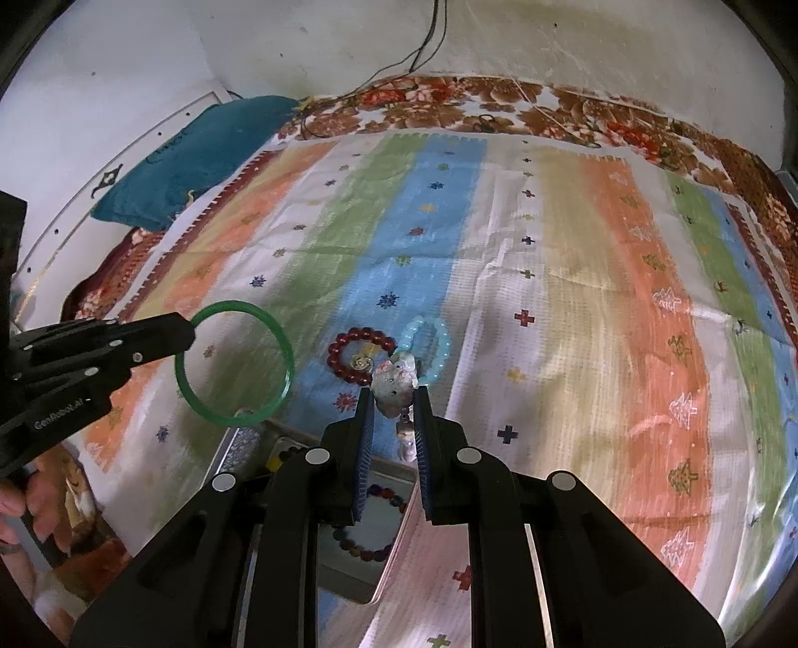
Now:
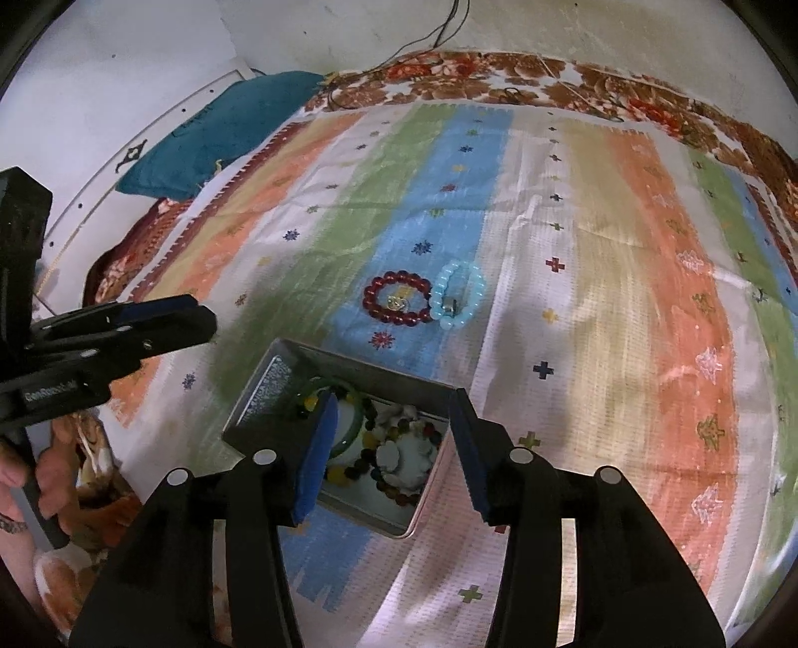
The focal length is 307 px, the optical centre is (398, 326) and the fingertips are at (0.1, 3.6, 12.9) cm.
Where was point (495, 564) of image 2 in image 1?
[460, 616]
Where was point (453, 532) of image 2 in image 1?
[420, 588]
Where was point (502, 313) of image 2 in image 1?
[467, 373]
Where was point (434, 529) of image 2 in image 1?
[402, 584]
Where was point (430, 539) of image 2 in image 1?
[398, 593]
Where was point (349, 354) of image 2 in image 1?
[314, 417]
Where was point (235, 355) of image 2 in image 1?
[204, 413]
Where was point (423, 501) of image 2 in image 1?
[390, 562]
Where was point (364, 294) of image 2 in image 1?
[328, 352]
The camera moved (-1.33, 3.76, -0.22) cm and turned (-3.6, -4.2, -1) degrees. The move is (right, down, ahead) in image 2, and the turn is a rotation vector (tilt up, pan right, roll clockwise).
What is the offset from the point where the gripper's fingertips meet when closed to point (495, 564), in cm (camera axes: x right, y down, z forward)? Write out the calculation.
Same point in image 1: (460, 616)
Lens distortion: too large to triangulate
Depth ≈ 14.9 cm
Right of the camera ≈ 6.3 cm
Down from the camera ≈ 15.7 cm
From the fingertips = (right, down, depth) − fingertips = (6.3, 15.7, 14.9) − (0.1, 3.6, 12.9) = (6.2, 12.1, 2.0) cm
Between the fingers? no
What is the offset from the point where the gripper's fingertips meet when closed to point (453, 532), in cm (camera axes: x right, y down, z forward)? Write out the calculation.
Same point in image 1: (420, 588)
Lens distortion: too large to triangulate
Depth ≈ 17.0 cm
Right of the camera ≈ 3.7 cm
Down from the camera ≈ 13.9 cm
From the fingertips = (right, down, depth) − fingertips = (3.7, 13.9, 17.0) − (0.1, 3.6, 12.9) = (3.6, 10.3, 4.1) cm
Between the fingers? no
